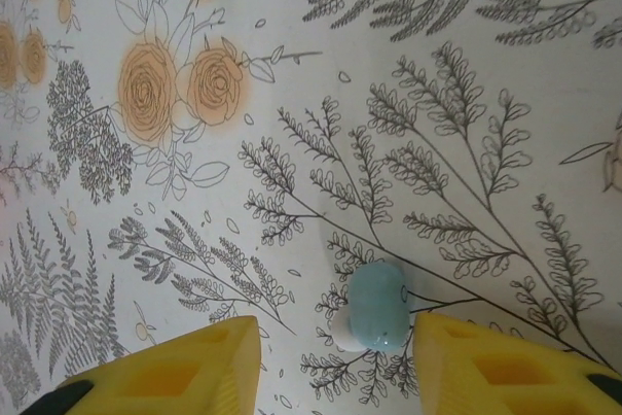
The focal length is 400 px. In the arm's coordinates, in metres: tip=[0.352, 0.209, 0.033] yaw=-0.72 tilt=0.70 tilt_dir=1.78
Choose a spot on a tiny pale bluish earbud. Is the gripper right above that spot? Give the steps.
Tiny pale bluish earbud: at (373, 322)
Going straight down, the gripper lands at: (351, 324)
Gap right in the image ≈ 0.006 m
Gap up in the image ≈ 0.002 m
Image right, in the arm's axes = (cos(yaw), sin(yaw)) = (cos(-0.72), sin(-0.72)) = (0.752, -0.659)
Image up, in the arm's axes = (-sin(yaw), cos(yaw)) = (0.659, 0.752)
Move = gap right · image right + gap up · image up = 0.006 · (0.752, -0.659) + 0.002 · (0.659, 0.752) = (0.006, -0.002) m
Target = tip + move = (0.352, 0.209) + (0.006, -0.002) = (0.358, 0.207) m
Distance to move = √(0.006² + (-0.002)²) = 0.006 m
Lined up (within 0.02 m)? 0.006 < 0.02, so yes
